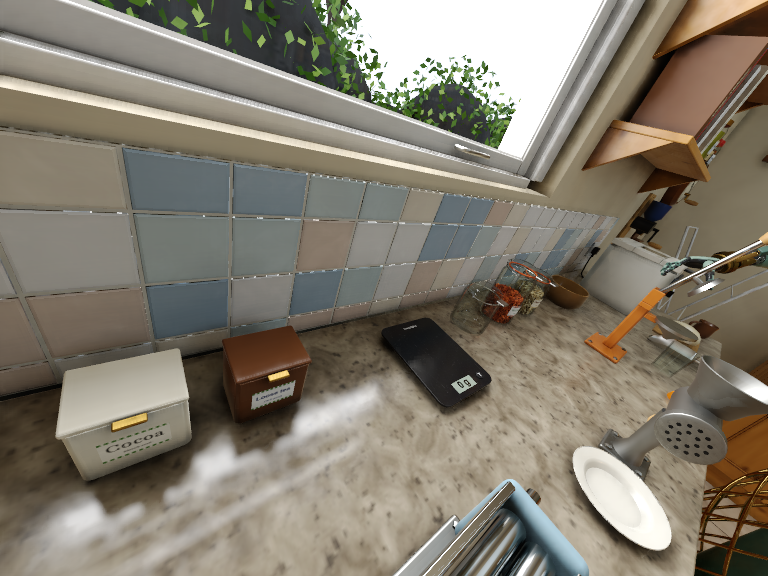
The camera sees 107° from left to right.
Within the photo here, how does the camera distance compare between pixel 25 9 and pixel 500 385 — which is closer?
pixel 25 9

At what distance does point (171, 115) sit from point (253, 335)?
0.287 m

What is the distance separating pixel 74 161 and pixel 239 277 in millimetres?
213

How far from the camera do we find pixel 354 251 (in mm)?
547

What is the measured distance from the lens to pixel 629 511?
46.7cm

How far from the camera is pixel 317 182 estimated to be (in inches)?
16.66

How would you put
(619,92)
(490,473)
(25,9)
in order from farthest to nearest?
(619,92), (490,473), (25,9)

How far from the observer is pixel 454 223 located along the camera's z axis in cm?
68.5

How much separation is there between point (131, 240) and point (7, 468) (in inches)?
10.64

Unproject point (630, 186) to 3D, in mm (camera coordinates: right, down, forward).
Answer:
(1146, -472, 1318)

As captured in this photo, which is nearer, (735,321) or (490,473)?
(490,473)

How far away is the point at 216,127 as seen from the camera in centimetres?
33.7

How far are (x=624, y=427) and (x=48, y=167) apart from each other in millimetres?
1027

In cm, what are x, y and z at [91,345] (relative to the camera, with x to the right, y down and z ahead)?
(-38.7, 7.6, 37.5)

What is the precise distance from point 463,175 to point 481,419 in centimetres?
54.4

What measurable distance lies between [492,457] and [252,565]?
37.0 centimetres

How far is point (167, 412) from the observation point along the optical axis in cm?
31.6

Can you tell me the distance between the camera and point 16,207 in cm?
26.8

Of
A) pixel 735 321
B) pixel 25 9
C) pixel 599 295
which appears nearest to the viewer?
pixel 25 9

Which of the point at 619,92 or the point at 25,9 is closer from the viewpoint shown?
the point at 25,9

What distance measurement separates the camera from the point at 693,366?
101.3 cm

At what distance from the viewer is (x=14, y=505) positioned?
0.923ft

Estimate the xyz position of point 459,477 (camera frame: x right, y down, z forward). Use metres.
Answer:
(0.116, 0.291, 0.435)
